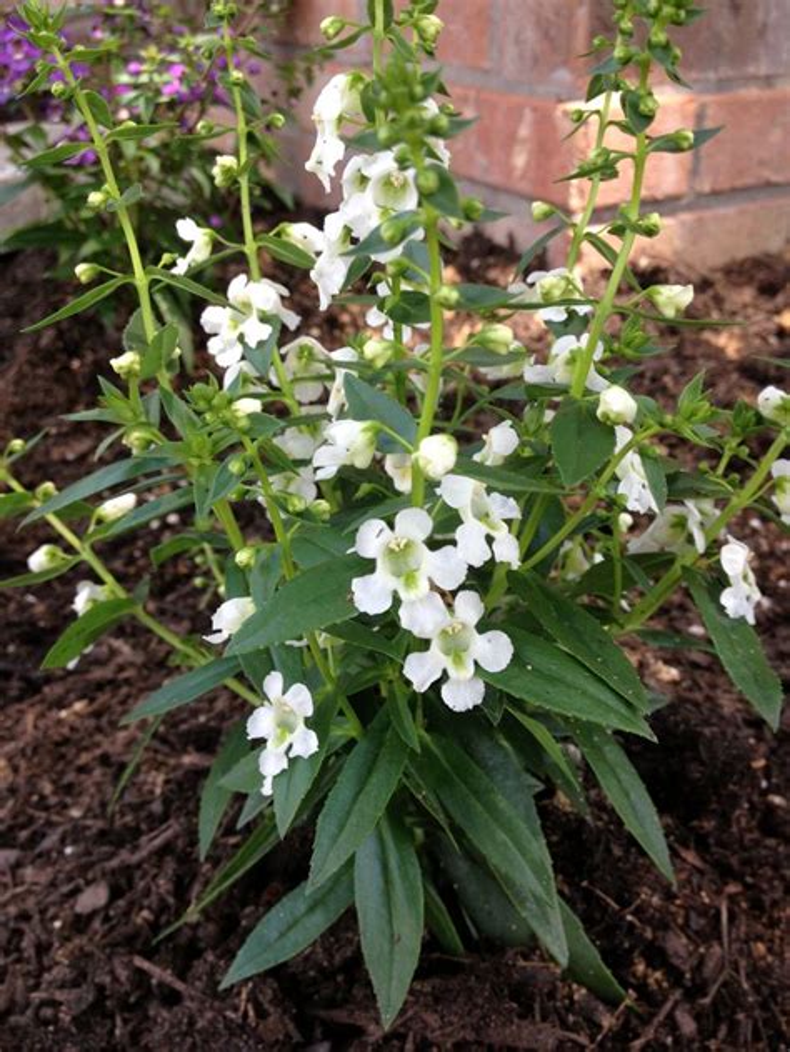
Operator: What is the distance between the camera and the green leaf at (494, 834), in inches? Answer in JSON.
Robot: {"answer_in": 21.1}
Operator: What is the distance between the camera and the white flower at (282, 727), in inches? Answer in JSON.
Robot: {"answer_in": 20.5}
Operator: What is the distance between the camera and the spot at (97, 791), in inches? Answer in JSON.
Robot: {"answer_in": 28.7}
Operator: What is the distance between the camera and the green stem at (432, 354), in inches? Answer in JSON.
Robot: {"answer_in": 18.6}
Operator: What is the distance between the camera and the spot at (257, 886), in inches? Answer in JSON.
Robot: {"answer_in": 26.0}
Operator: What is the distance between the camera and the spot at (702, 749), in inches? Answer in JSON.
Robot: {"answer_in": 27.7}
